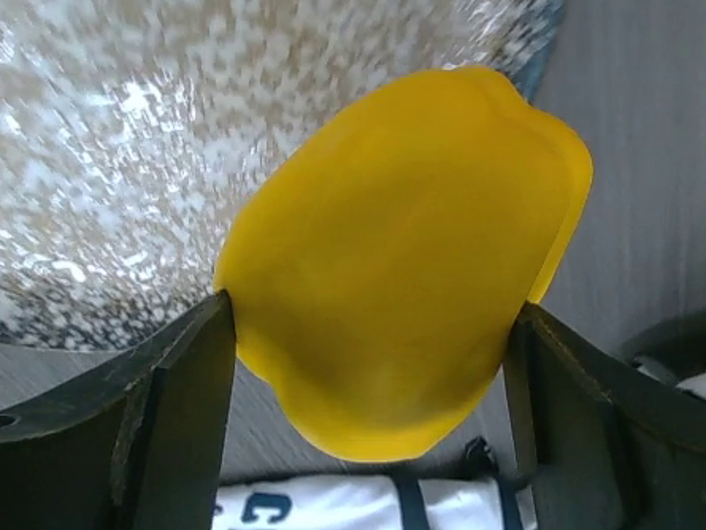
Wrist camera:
Query: Give the pixel coordinates of the yellow pepper.
Result: 403,268
